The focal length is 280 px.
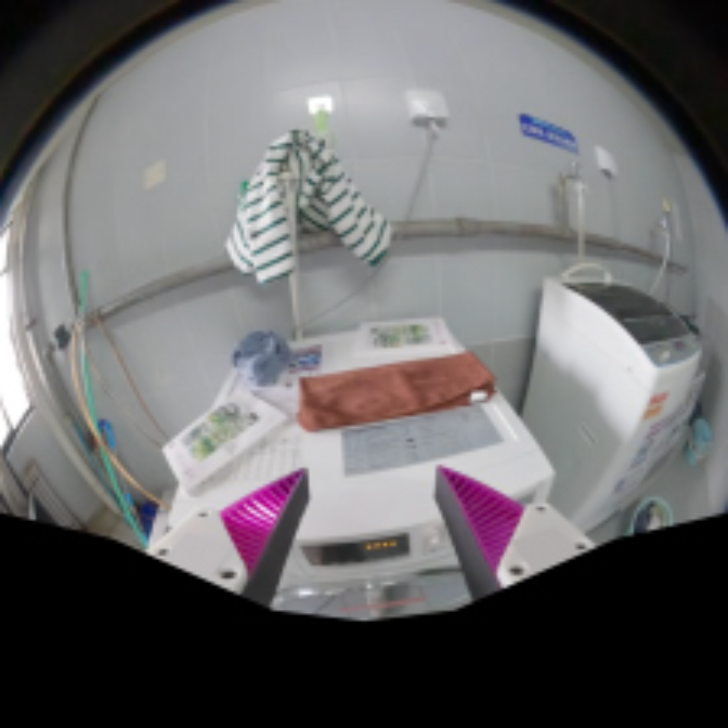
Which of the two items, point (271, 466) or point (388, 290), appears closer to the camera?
point (271, 466)

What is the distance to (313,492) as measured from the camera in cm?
36.1

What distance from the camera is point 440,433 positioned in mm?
432

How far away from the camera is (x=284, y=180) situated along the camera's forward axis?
0.471 metres

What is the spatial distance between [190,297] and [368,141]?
683mm

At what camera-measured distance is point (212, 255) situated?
0.685m

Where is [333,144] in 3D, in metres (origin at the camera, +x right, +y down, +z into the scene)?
(-0.082, -0.568, 0.571)

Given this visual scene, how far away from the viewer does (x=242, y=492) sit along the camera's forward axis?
365 millimetres

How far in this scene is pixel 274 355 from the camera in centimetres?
68.2

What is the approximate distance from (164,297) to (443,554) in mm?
977

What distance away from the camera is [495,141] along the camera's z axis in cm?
57.4

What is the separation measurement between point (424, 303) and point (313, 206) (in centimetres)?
42.4

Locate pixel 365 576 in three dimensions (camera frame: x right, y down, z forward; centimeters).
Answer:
(0.2, 32.7, 34.3)

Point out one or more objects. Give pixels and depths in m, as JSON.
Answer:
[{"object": "towel", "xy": [394, 394], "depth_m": 0.504}, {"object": "boxes", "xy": [235, 427], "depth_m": 0.488}]

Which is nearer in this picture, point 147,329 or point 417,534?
point 417,534

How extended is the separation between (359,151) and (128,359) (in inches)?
41.67

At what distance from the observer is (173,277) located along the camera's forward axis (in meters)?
0.626

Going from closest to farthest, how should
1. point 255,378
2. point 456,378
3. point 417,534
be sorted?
point 417,534
point 456,378
point 255,378
